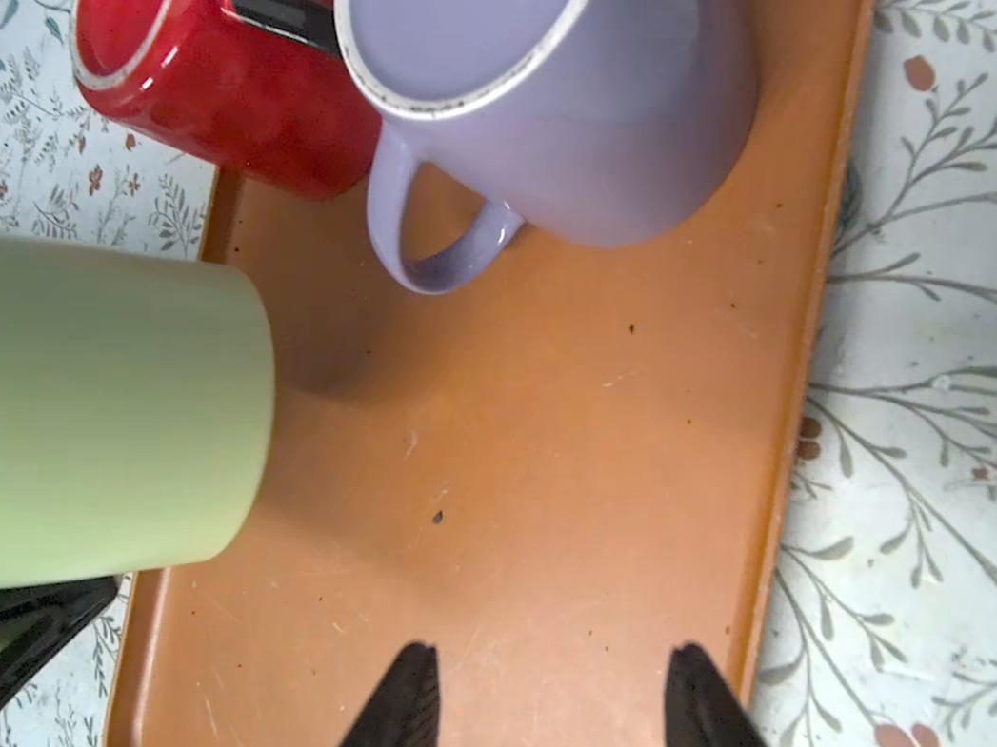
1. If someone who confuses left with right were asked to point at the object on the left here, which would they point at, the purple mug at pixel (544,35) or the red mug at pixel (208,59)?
the purple mug
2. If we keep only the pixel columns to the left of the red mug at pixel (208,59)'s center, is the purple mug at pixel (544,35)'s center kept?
no
